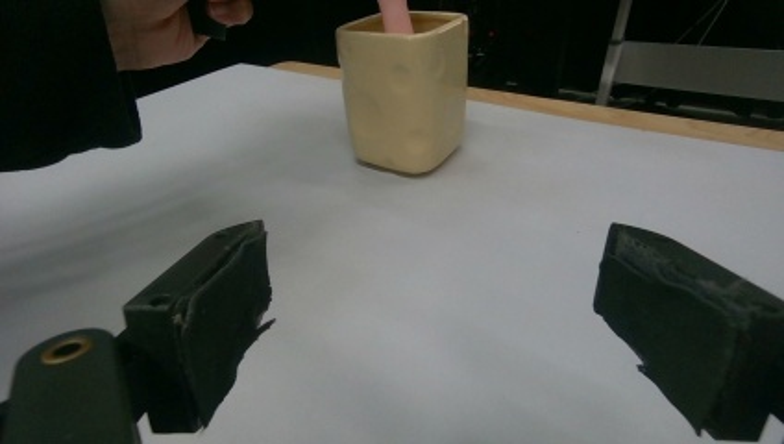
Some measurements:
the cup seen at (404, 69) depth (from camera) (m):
0.276
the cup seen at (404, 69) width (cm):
9.7
